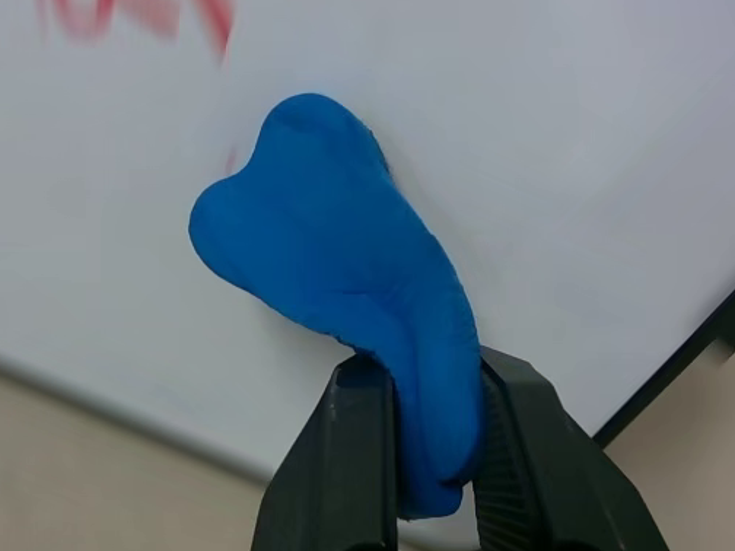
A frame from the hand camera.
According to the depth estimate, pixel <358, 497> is 61 mm from the camera.
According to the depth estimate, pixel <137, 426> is 148 mm from the camera.
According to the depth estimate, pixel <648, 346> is 118 mm from the camera.
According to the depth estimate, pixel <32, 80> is 111 mm from the camera.
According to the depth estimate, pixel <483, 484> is 77 mm from the camera.
